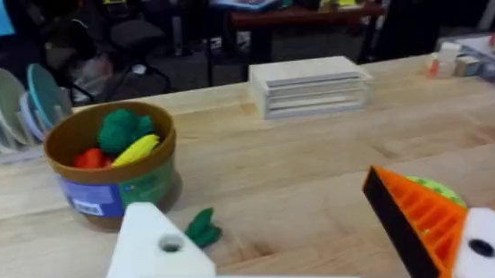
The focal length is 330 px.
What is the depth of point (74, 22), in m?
2.65
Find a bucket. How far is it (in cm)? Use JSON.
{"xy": [110, 170], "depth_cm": 30.7}
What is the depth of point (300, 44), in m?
3.23
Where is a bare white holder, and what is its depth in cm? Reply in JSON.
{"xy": [308, 88], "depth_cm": 54.9}
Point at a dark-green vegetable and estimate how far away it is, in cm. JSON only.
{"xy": [202, 227], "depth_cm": 34.1}
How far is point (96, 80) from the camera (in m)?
2.65
